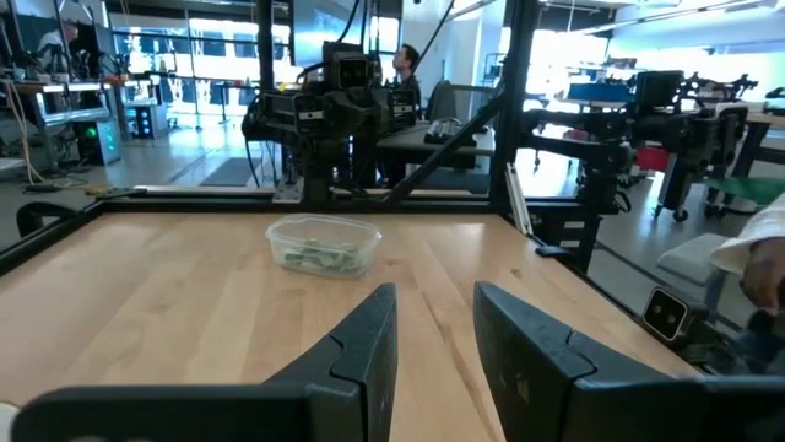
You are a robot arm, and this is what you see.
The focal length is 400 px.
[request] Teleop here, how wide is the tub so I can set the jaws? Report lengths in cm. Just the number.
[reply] 14
